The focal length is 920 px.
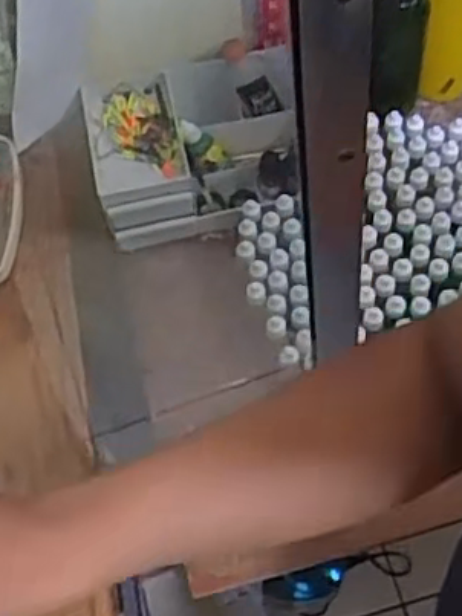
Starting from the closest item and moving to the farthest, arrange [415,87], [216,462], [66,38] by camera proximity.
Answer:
[216,462], [66,38], [415,87]

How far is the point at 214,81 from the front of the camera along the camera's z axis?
0.908m

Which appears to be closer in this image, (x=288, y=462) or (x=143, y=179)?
(x=288, y=462)

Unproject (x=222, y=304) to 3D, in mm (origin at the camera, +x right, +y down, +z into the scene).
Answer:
(-8, -3, 908)

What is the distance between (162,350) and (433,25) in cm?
41.0

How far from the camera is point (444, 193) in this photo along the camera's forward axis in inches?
34.99

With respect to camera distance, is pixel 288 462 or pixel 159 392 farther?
pixel 159 392

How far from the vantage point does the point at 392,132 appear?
0.926 meters

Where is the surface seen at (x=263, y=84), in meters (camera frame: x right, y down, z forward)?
(0.033, -0.226, 0.921)

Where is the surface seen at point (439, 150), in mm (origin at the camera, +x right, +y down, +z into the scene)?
(209, -158, 913)

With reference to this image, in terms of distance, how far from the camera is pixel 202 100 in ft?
3.012

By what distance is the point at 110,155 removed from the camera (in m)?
0.889

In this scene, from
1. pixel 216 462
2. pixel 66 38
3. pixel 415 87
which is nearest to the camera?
pixel 216 462

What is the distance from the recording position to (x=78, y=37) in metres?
0.858

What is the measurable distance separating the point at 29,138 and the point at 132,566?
1.947 feet

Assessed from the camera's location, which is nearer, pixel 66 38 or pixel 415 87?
pixel 66 38

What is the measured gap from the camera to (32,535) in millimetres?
391

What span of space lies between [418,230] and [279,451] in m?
0.478

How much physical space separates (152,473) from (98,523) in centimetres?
3.8

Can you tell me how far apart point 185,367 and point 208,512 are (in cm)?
45.5

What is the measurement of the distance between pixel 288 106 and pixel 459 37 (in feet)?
0.608

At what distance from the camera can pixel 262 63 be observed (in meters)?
0.907

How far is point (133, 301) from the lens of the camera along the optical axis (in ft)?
2.923
